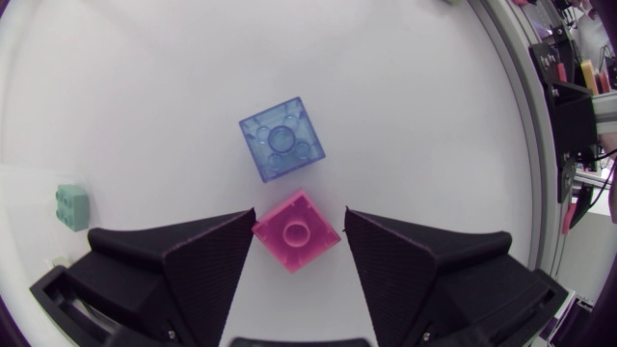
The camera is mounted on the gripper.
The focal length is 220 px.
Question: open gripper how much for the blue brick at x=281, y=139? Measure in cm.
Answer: 3.1

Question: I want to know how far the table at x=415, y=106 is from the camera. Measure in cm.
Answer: 12.5

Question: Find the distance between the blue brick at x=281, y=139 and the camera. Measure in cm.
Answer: 10.1

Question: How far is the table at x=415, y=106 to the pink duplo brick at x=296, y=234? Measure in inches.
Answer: 4.2

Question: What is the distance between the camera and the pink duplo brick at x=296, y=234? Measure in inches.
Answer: 4.0

